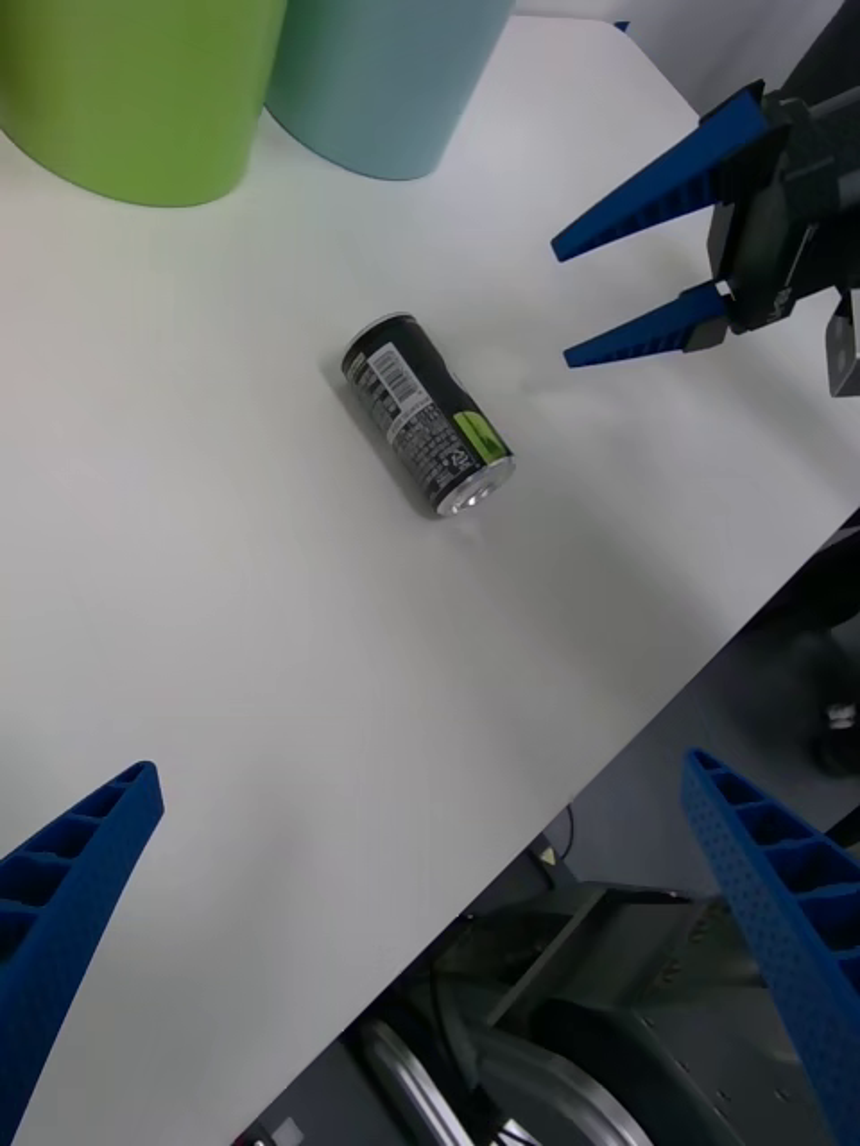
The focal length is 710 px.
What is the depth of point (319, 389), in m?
0.410
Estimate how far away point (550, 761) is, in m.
0.358
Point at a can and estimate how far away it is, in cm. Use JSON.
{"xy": [448, 448], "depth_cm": 36.5}
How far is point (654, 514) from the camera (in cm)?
47.6
